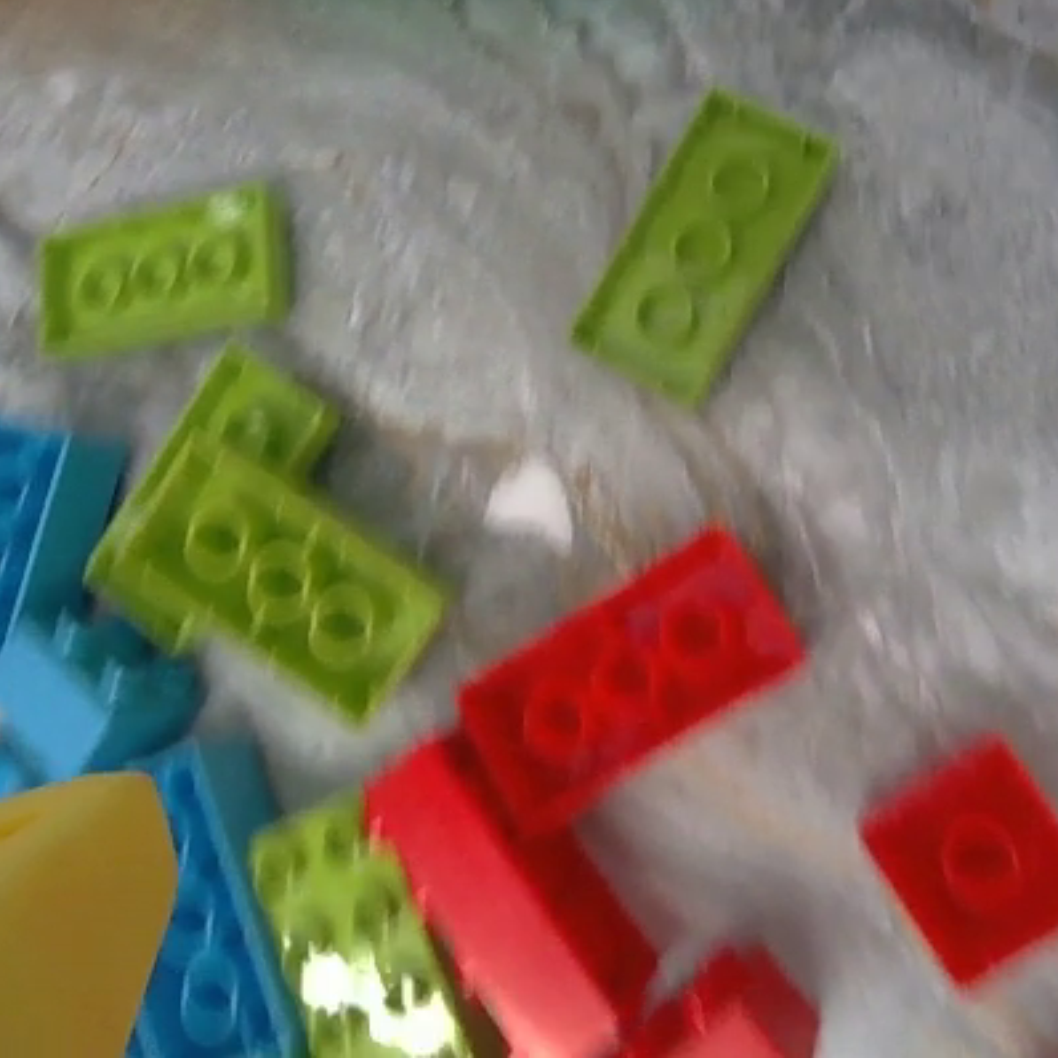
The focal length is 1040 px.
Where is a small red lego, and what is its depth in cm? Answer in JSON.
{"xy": [971, 844], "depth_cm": 18.2}
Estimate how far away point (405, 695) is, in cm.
23.3
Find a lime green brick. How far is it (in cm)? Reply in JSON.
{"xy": [740, 187], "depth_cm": 22.1}
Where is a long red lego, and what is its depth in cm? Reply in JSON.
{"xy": [634, 671], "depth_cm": 20.1}
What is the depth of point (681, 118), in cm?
23.7
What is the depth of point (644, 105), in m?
0.24
